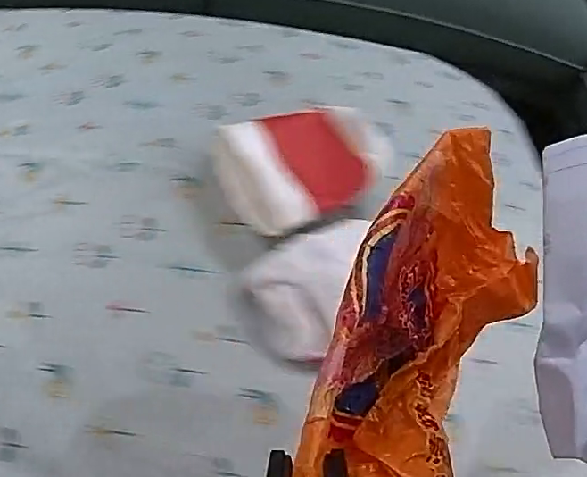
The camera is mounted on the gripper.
Does the spot at pixel 564,209 sit beyond the 0.29m mark from the camera? Answer in JSON.
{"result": false}
Does the white glove at 287,297 sit beyond the 0.46m mark from the camera? Answer in JSON.
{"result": false}
Does the orange snack wrapper at 412,315 sit beyond the 0.077m mark from the camera? Answer in JSON.
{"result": true}
Does the spot at pixel 450,238 sit beyond the 0.06m mark from the camera? Answer in JSON.
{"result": true}
Does the spot at pixel 472,315 sit beyond the 0.1m mark from the camera? Answer in JSON.
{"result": true}
Does the spot at pixel 317,113 sit beyond the 0.2m mark from the camera? Answer in JSON.
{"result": true}
Looking at this photo, what's the depth of the spot at pixel 271,27, in m? Answer in JSON.
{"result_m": 0.447}
Straight-line distance, the orange snack wrapper at 412,315 to the white glove at 287,297, in m? Answer in JSON.
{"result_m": 0.135}
